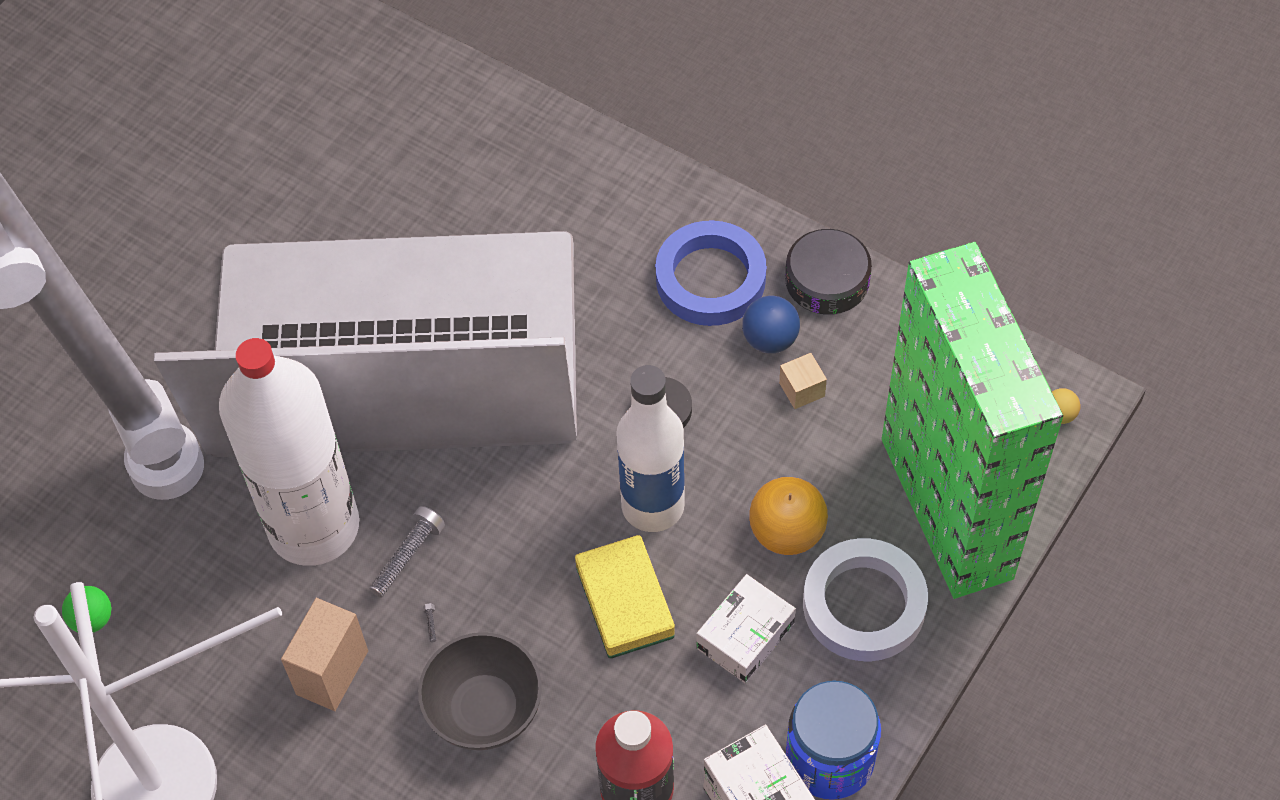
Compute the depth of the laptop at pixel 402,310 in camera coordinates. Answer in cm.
212 centimeters

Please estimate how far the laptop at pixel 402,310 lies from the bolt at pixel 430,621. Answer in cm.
34 centimeters

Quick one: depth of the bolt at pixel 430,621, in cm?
195 centimeters

